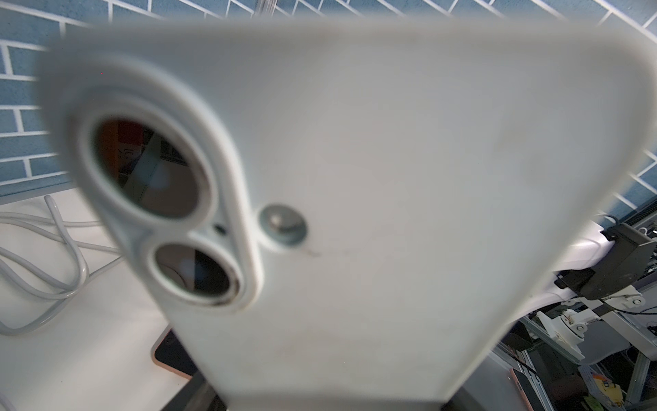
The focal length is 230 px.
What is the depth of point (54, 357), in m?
0.274
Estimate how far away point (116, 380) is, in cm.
28.6
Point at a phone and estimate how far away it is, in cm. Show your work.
Pixel: (169, 356)
Edges: (158, 338), (183, 377)
Size in the image = √((183 − 158)² + (377 − 338)²) = 46 px
Actual size ≈ 6.5 cm
Distance from the camera = focal length × actual size / size in the image = 230 × 6.5 / 46 = 32.5 cm
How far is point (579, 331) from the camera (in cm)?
95.6
